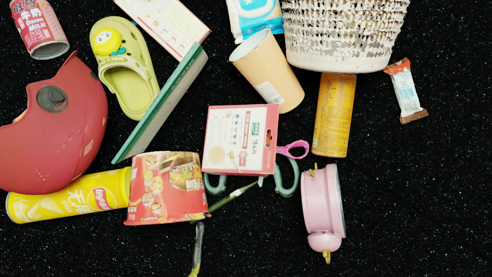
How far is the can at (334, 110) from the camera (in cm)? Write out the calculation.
Edges: (339, 73), (328, 157)
Real size across the line of sight: about 14.0 cm
Size in pixels = sqrt((339 - 328)^2 + (157 - 73)^2) = 85 px
Focal length: about 350 px
Depth = focal length * real size / size in pixels = 350 * 14.0 / 85 = 57.6 cm
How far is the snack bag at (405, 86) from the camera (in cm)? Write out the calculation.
Edges: (395, 62), (416, 119)
Real size across the line of sight: about 10.2 cm
Size in pixels = sqrt((416 - 395)^2 + (119 - 62)^2) = 61 px
Depth = focal length * real size / size in pixels = 350 * 10.2 / 61 = 58.5 cm
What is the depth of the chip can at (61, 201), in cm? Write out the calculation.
Edges: (6, 210), (129, 186)
Real size across the line of sight: about 22.1 cm
Size in pixels = sqrt((129 - 6)^2 + (210 - 186)^2) = 125 px
Depth = focal length * real size / size in pixels = 350 * 22.1 / 125 = 61.9 cm
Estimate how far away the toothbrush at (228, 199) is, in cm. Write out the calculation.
Edges: (190, 223), (257, 180)
Real size across the line of sight: about 14.1 cm
Size in pixels = sqrt((257 - 190)^2 + (223 - 180)^2) = 80 px
Depth = focal length * real size / size in pixels = 350 * 14.1 / 80 = 61.7 cm
